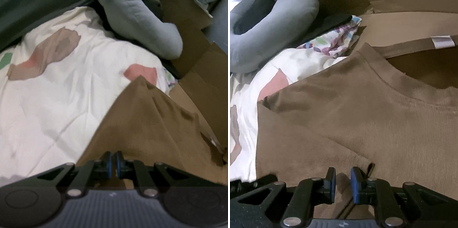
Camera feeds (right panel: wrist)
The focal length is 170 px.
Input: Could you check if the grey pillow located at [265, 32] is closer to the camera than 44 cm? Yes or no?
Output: Yes.
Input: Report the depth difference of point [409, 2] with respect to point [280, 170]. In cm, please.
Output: 8.0
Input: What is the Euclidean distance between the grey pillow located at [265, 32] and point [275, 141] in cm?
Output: 20.3
